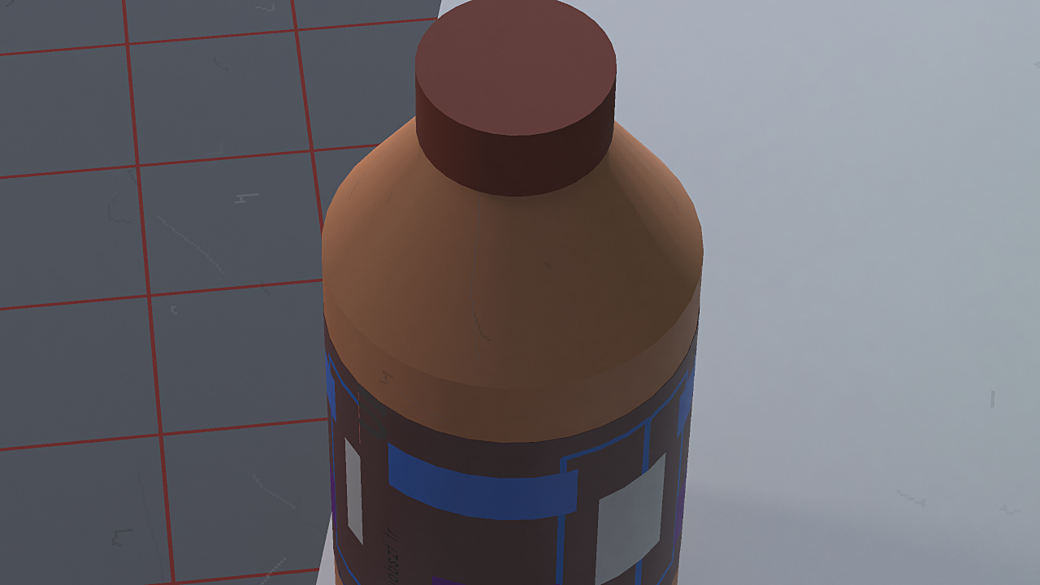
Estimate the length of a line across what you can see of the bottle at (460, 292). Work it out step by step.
True size ≈ 5.8 cm
Edge pixels: (323, 292), (699, 292)
Apparent size = 699 − 323 = 376 px
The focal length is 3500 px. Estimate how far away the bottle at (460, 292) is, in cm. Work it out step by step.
Depth = focal length × true size ÷ apparent size = 3500 × 5.8 ÷ 376 = 54.0 cm
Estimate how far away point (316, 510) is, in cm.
63.0
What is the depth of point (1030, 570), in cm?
62.1
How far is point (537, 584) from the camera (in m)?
0.567
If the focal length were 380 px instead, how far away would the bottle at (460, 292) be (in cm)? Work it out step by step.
Depth = focal length × true size ÷ apparent size = 380 × 5.8 ÷ 376 = 5.9 cm
